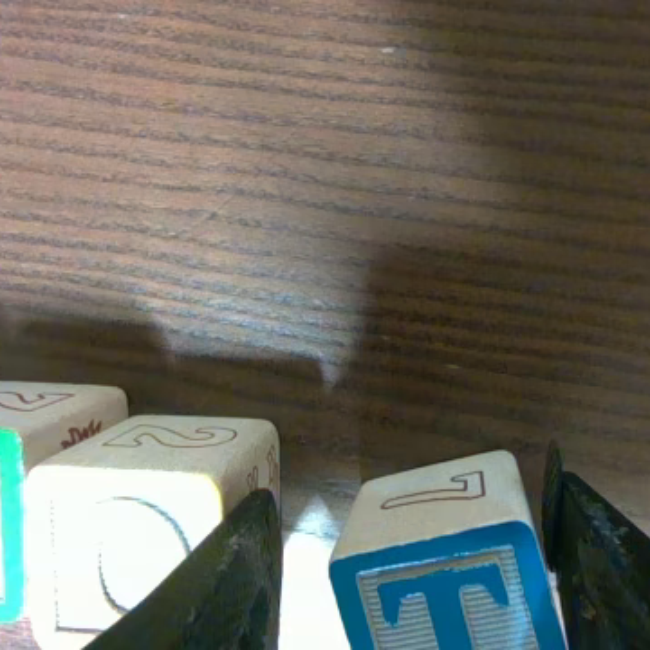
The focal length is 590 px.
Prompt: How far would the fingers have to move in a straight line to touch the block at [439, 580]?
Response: About 0.015 m

